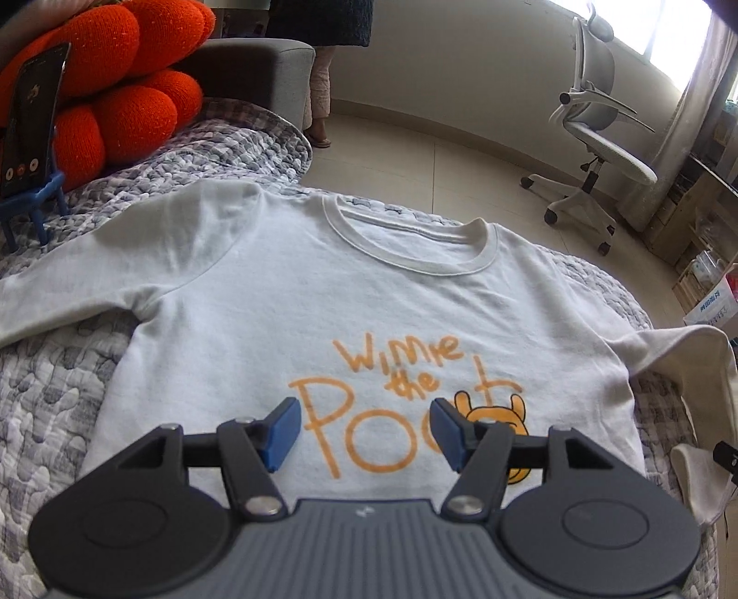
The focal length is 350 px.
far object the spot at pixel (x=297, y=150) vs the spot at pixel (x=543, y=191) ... the spot at pixel (x=543, y=191)
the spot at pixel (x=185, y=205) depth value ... 0.22 m
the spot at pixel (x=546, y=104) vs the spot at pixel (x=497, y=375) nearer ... the spot at pixel (x=497, y=375)
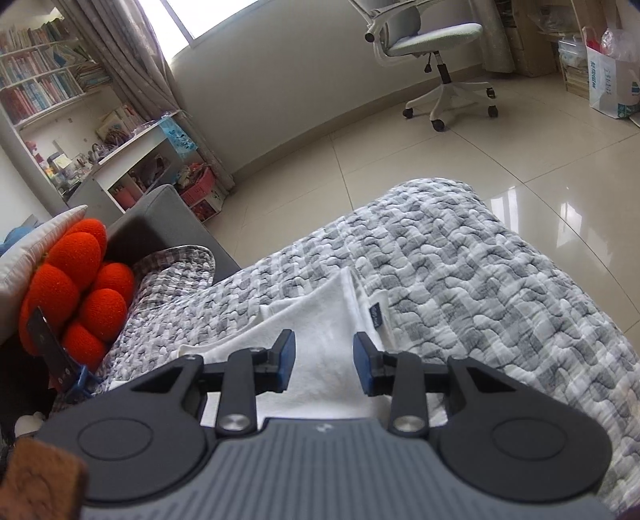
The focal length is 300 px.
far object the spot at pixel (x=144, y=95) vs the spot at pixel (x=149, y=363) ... the spot at pixel (x=144, y=95)
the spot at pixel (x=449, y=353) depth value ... 0.19 m
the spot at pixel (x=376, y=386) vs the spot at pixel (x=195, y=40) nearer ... the spot at pixel (x=376, y=386)
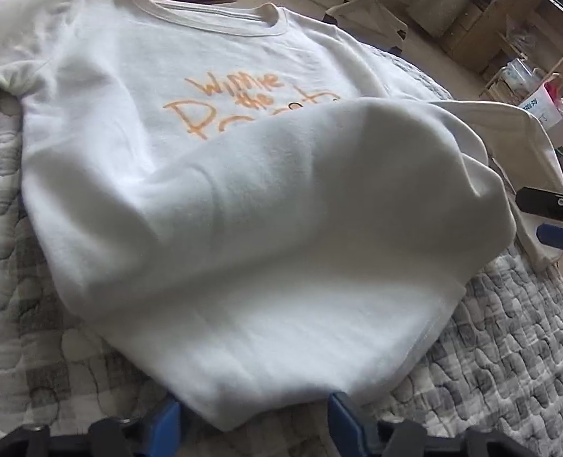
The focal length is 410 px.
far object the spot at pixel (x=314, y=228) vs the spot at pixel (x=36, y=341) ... the spot at pixel (x=314, y=228)
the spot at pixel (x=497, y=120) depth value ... 0.37 m
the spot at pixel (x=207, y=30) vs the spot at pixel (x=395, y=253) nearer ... the spot at pixel (x=395, y=253)
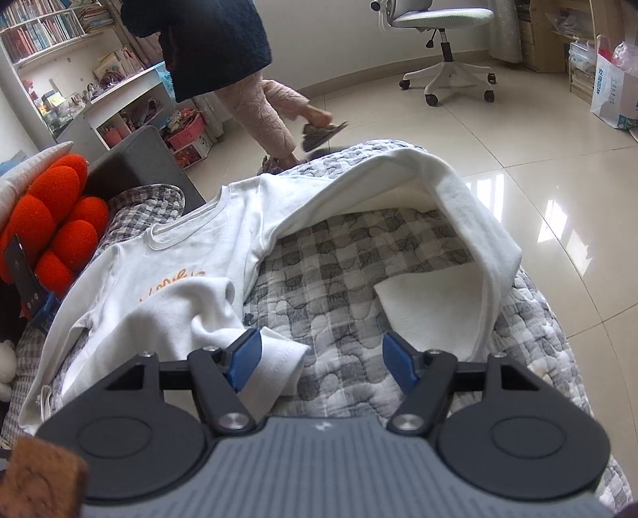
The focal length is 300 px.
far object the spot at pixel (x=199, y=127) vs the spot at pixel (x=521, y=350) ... the spot at pixel (x=199, y=127)
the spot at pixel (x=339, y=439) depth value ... 0.05 m
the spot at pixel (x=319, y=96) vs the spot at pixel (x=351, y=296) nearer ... the spot at pixel (x=351, y=296)
